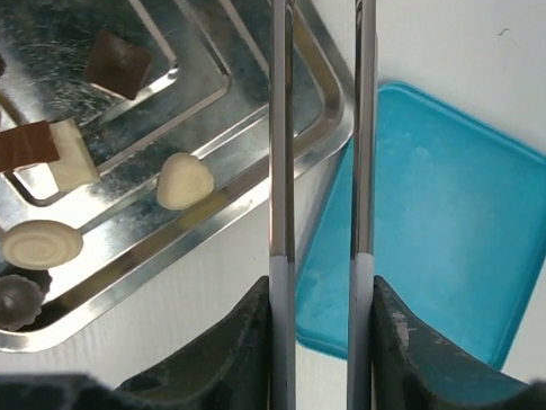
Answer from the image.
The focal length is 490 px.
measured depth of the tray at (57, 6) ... 0.269 m
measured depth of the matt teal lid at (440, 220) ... 0.337 m
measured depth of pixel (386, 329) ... 0.095 m
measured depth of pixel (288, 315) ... 0.120 m
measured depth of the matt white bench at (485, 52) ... 0.331 m
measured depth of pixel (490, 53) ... 0.332 m
